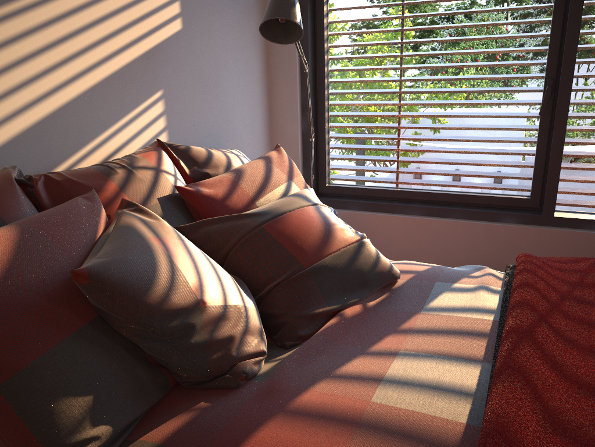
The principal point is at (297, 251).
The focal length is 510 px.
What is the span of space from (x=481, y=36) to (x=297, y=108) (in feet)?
3.73

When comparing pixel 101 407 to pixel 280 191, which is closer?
pixel 101 407

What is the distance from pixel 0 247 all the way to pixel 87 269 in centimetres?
21

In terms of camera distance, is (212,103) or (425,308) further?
(212,103)

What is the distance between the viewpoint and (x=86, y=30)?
194 centimetres

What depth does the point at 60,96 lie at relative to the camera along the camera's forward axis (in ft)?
6.13

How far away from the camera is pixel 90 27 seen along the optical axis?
1956 millimetres

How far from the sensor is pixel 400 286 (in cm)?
192

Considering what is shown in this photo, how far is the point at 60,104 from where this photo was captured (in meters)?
1.87

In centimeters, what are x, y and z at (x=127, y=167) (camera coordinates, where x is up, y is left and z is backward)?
(30, 61, -184)

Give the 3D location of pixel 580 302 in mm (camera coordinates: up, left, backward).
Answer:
(-156, -877, -1595)

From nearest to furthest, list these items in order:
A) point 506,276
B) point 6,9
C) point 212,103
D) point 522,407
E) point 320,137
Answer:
point 522,407 → point 6,9 → point 506,276 → point 212,103 → point 320,137

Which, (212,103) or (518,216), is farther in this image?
(518,216)

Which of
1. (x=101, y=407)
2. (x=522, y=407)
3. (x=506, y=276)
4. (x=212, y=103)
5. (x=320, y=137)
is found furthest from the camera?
(x=320, y=137)

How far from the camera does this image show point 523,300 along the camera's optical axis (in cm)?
150

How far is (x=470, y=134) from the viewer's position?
3.05 m

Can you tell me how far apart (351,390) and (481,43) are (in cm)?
239

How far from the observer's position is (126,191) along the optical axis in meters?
1.75

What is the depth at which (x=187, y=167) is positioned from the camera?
7.12 feet

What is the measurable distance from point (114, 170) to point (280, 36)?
104 cm

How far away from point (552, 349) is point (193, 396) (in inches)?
35.8

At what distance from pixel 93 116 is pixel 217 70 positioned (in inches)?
36.3

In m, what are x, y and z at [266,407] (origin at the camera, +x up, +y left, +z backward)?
(-0.36, 0.07, -1.20)
